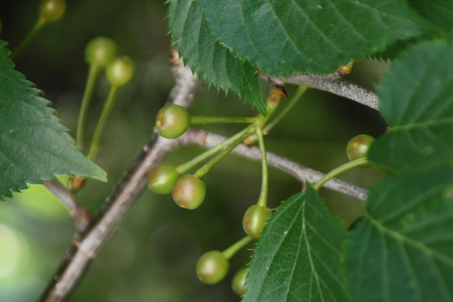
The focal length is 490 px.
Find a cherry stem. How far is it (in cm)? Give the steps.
Pixel: (85, 104)
Endpoints: (78, 146), (94, 64)
Size in the image = √((94 - 78)² + (146 - 64)²) = 84 px
Real size ≈ 2.3 cm
Depth = focal length · real size / size in the image = 490 · 2.3 / 84 = 13.4 cm
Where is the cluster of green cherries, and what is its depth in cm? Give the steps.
Pixel: (196, 186)
Endpoints: (196, 273), (285, 92)
Size in the image = √((285 - 196)² + (273 - 92)²) = 202 px
Real size ≈ 4.3 cm
Depth = focal length · real size / size in the image = 490 · 4.3 / 202 = 10.4 cm
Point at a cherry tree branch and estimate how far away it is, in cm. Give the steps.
Pixel: (272, 160)
Endpoints: (186, 132), (367, 193)
Size in the image = √((367 - 186)² + (193 - 132)²) = 191 px
Real size ≈ 4.7 cm
Depth = focal length · real size / size in the image = 490 · 4.7 / 191 = 12.1 cm
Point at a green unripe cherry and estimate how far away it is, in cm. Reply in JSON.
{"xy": [212, 267], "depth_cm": 11.8}
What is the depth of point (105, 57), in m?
0.135
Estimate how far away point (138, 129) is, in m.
0.185
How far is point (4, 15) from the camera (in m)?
0.157
